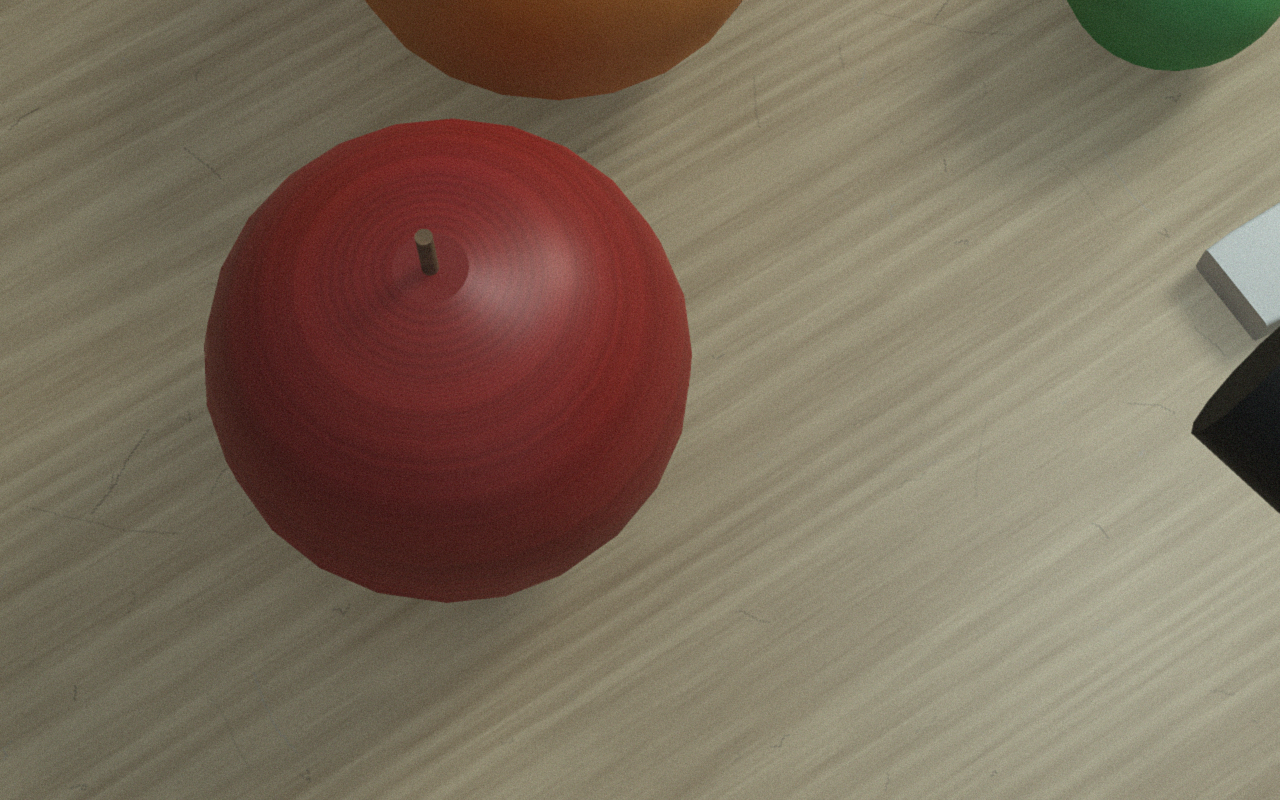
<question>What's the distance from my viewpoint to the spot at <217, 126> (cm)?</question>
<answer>37.6 cm.</answer>
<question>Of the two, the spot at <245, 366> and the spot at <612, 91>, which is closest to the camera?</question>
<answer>The spot at <245, 366>.</answer>
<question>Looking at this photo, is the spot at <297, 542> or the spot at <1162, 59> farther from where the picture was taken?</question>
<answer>The spot at <1162, 59>.</answer>
